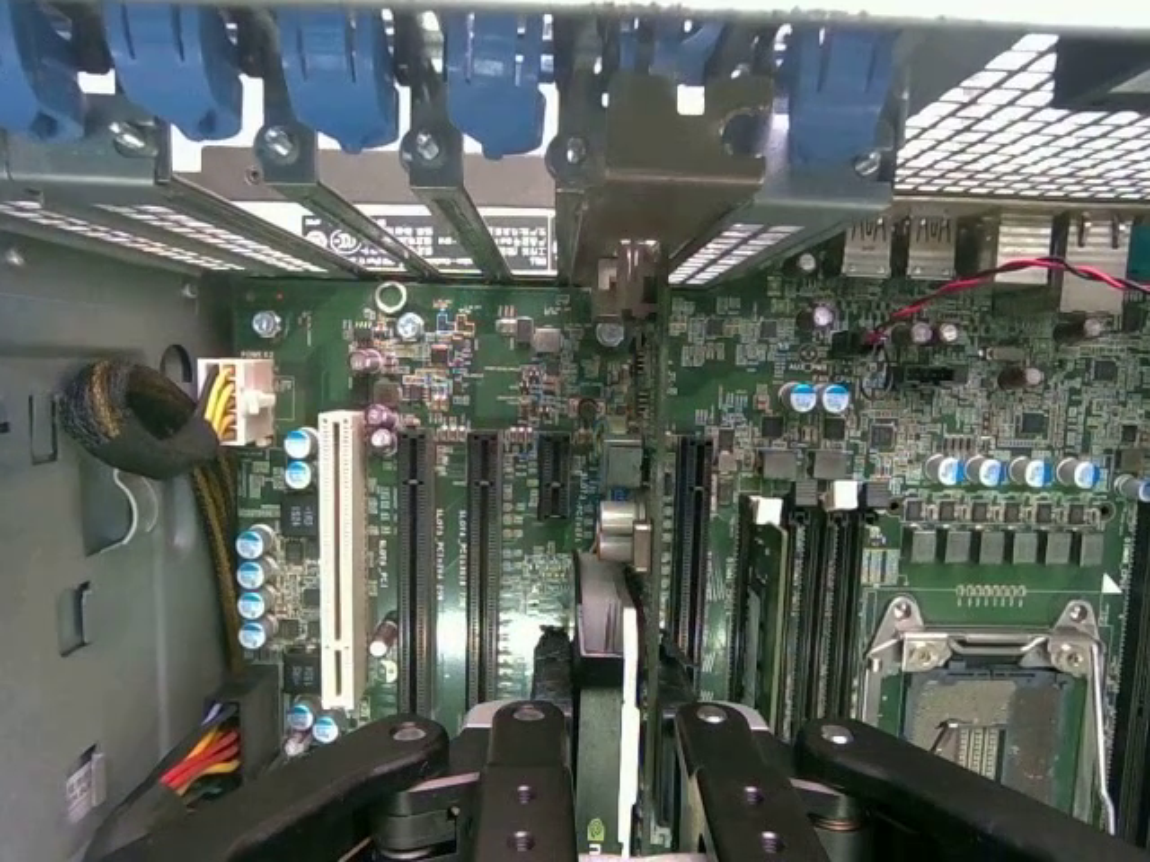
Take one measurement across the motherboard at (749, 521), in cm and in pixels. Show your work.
Actual size ≈ 27.4 cm
Edge pixels: (240, 468), (1132, 562)
Size in the image = √((1132 - 240)² + (562 - 468)²) = 897 px
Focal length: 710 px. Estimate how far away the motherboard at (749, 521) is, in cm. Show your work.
Distance = focal length × actual size / size in the image = 710 × 27.4 / 897 = 21.7 cm
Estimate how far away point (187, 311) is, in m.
0.194
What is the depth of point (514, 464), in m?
0.210
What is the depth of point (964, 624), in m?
0.218
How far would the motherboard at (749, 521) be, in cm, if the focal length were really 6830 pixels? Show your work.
Distance = focal length × actual size / size in the image = 6830 × 27.4 / 897 = 208.6 cm
